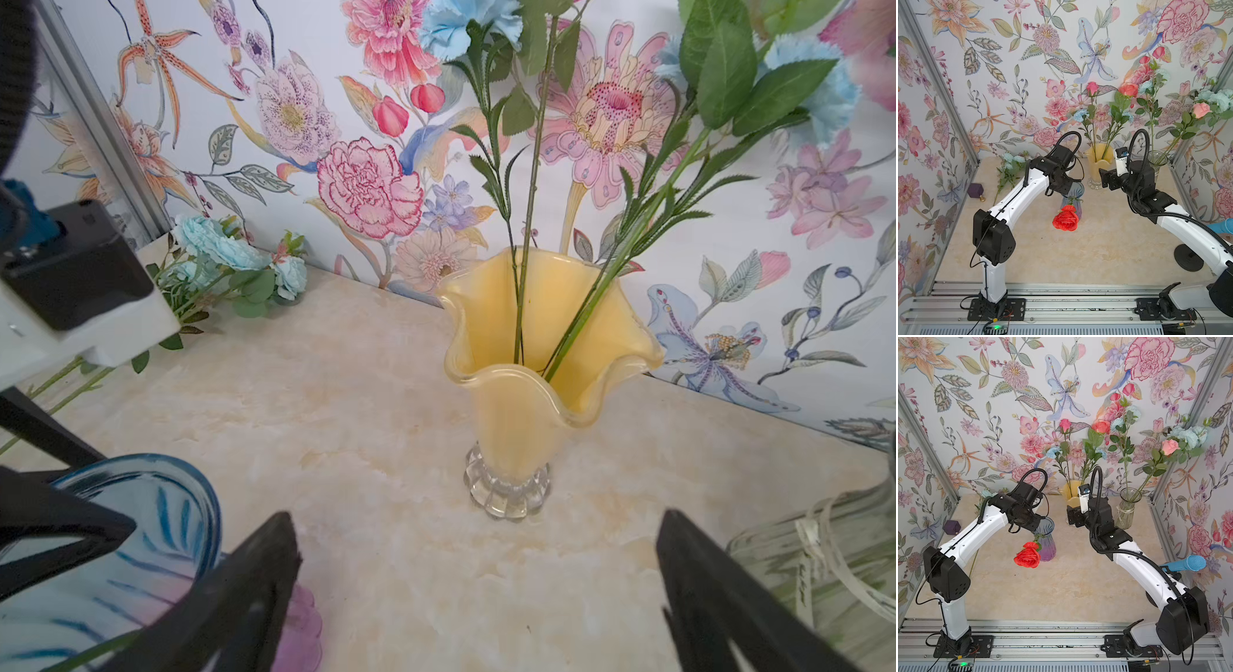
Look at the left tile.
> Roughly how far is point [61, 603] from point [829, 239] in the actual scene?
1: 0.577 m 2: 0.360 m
1
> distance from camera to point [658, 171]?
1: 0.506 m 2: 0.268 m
2
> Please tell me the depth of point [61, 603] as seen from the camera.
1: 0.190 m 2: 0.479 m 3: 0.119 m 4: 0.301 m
1
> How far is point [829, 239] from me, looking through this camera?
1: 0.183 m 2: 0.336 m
2
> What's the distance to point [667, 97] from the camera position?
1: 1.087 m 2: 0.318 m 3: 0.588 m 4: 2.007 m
2
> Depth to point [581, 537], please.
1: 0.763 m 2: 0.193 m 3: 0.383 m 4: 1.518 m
3
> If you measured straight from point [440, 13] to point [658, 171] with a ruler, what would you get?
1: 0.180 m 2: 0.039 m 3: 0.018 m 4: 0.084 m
1
